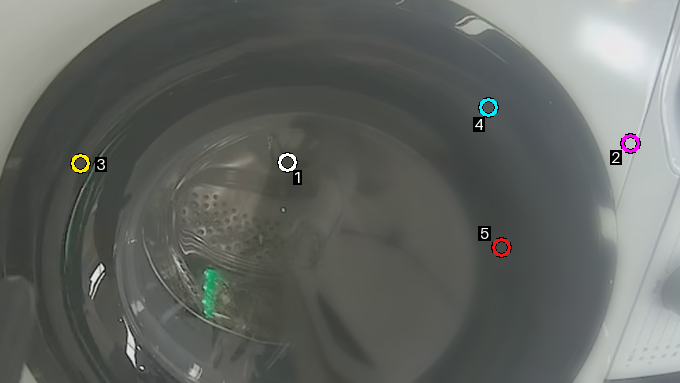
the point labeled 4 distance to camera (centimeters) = 43.2
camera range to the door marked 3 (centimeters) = 40.8
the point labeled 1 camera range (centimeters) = 50.2
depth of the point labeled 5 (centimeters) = 48.7
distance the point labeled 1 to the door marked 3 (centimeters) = 17.3
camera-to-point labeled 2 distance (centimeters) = 48.2
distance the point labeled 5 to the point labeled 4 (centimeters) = 11.5
